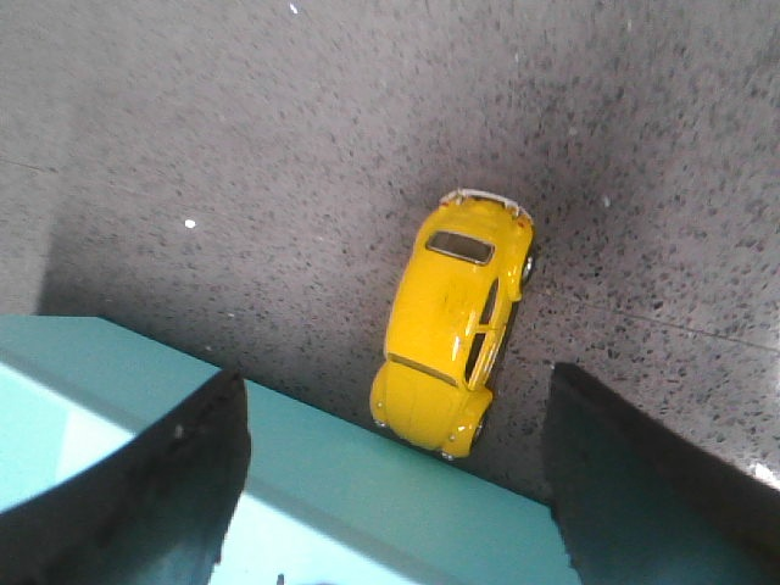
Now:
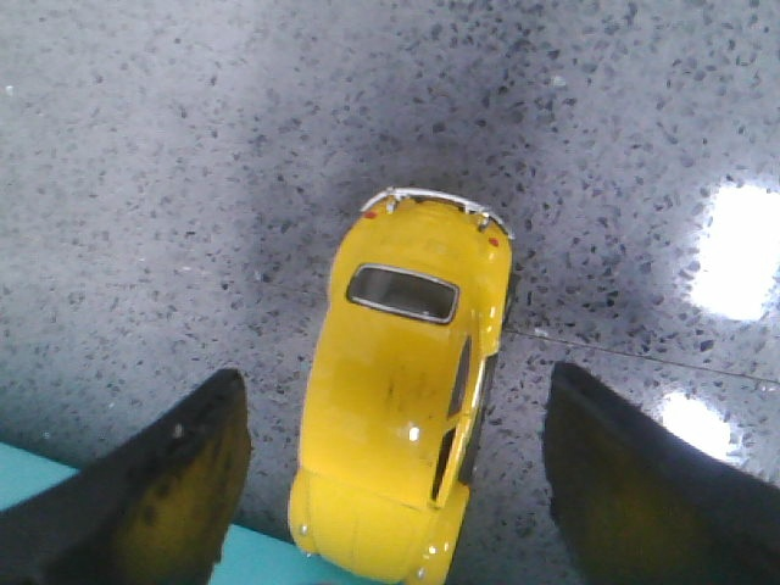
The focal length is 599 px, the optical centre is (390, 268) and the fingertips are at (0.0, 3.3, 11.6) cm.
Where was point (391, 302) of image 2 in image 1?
[451, 250]
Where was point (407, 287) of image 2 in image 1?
[462, 242]
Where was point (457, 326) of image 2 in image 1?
[491, 269]
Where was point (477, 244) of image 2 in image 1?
[510, 225]
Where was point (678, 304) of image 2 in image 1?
[641, 277]
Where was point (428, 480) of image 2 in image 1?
[462, 363]
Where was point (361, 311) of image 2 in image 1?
[432, 254]
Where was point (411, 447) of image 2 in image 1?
[453, 338]
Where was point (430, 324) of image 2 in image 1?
[473, 264]
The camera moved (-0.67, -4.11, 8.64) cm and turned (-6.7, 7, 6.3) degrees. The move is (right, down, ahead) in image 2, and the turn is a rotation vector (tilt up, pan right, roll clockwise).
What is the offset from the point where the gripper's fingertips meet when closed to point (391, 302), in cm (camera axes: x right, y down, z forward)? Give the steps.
Same point in image 1: (451, 250)
Lens distortion: small
Without the rotation = (451, 250) rotated by (6.7, -7, -6.3) degrees = (372, 177)
Shift in y = 177 - 302 = -125 px
Pixels from centre = 177 - 268 = -91 px
Depth = (focal length × move down - pixels from centre × move ahead) / shift = (599 × (-4.11) - (-91) × 8.64) / (-125) = (-2461.89 - (-786.24)) / (-125) = -1675.65 / (-125) = 13.4 cm
Right of the camera = (x - centre x) × depth / focal length = (391 - 390) × 13.4 / 599 = 0.0 cm
Down from the camera = (y - centre y) × depth / focal length = (302 - 268) × 13.4 / 599 = 0.8 cm
From the fingertips = (right, down, depth) - fingertips = (0.0, 0.8, 13.4) - (0.0, 3.3, 11.6) = (0.0, -2.5, 1.8) cm
If I closed now, would that point be between the fingertips? no
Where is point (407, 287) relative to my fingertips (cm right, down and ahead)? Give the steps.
Same point in image 1: (462, 242)
Lens distortion: small
Without the rotation = (462, 242) rotated by (6.7, -7, -6.3) degrees = (382, 168)
Shift in y = 168 - 287 = -119 px
Pixels from centre = 168 - 268 = -100 px
Depth = (focal length × move down - pixels from centre × move ahead) / shift = (599 × (-4.11) - (-100) × 8.64) / (-119) = (-2461.89 - (-864)) / (-119) = -1597.89 / (-119) = 13.4 cm
Right of the camera = (x - centre x) × depth / focal length = (407 - 390) × 13.4 / 599 = 0.4 cm
Down from the camera = (y - centre y) × depth / focal length = (287 - 268) × 13.4 / 599 = 0.4 cm
From the fingertips = (right, down, depth) - fingertips = (0.4, 0.4, 13.4) - (0.0, 3.3, 11.6) = (0.4, -2.9, 1.8) cm
If I closed now, would that point be between the fingertips? no
